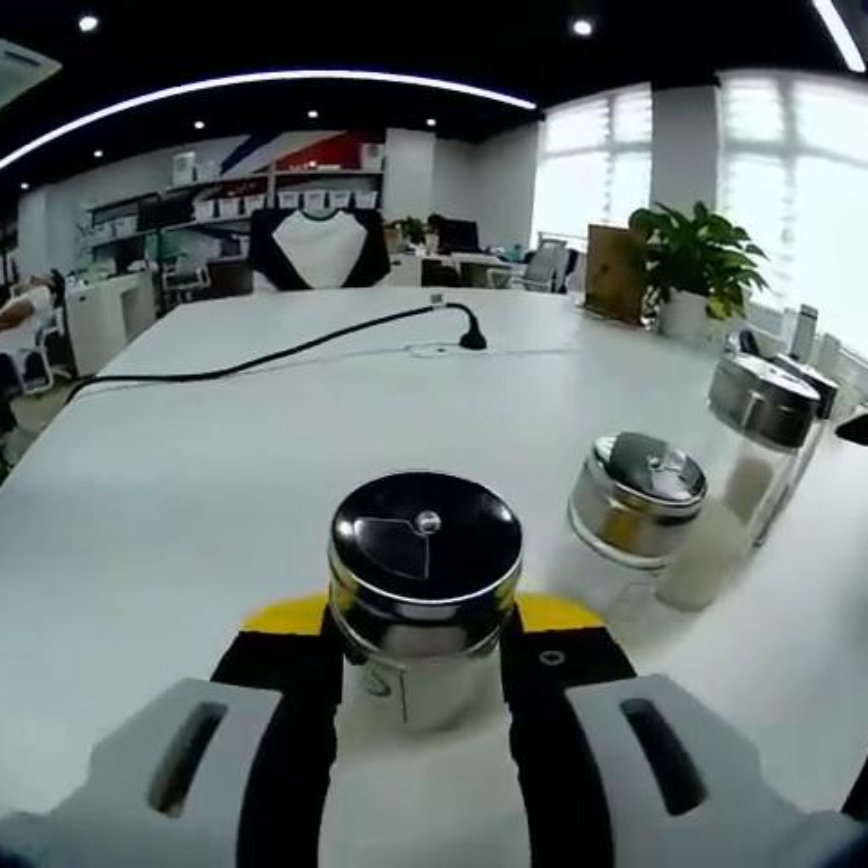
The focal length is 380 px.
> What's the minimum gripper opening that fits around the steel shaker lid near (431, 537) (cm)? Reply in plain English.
The breadth of the steel shaker lid near (431, 537) is about 4.3 centimeters.
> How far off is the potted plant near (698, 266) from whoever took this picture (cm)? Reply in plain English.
The potted plant near (698, 266) lies at roughly 65.4 centimeters from the camera.
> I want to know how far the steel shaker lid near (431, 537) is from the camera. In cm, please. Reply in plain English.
From the lens, the steel shaker lid near (431, 537) is about 8.1 centimeters away.
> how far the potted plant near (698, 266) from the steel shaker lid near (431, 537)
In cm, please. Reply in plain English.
The real-world distance between the potted plant near (698, 266) and the steel shaker lid near (431, 537) is approximately 94.8 centimeters.
